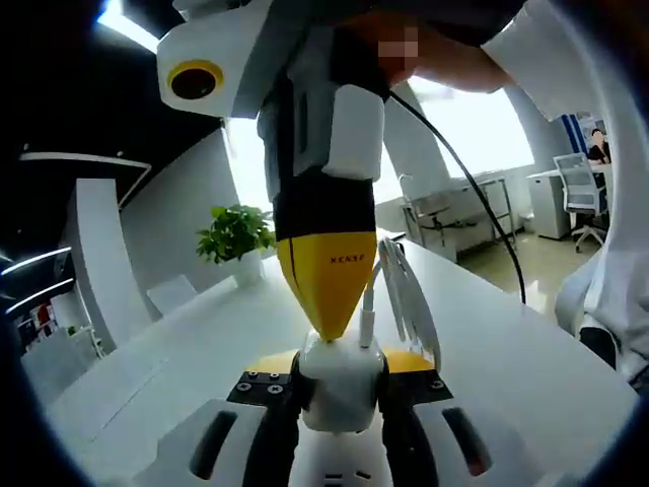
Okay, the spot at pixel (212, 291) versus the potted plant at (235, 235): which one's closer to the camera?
Should be the potted plant at (235, 235).

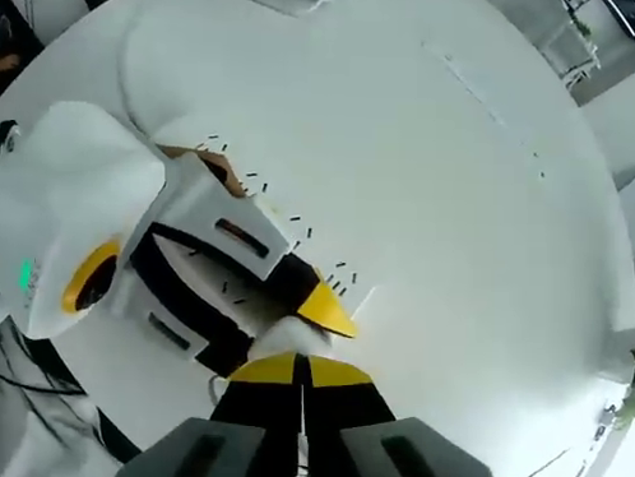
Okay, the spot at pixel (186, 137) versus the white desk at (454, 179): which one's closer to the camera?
Should be the spot at pixel (186, 137).

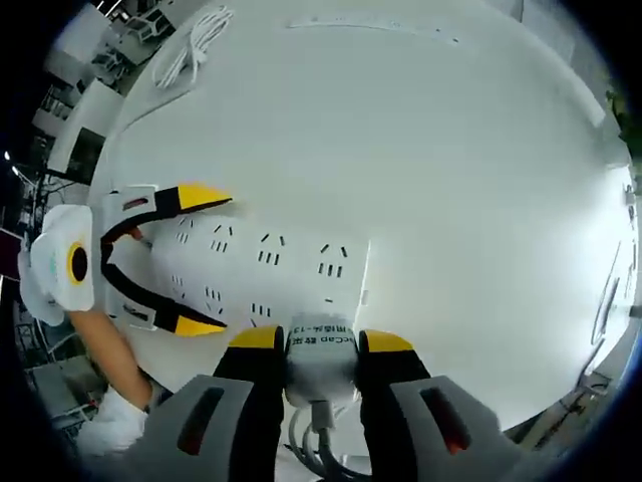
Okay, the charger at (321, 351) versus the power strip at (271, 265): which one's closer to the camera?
Should be the charger.

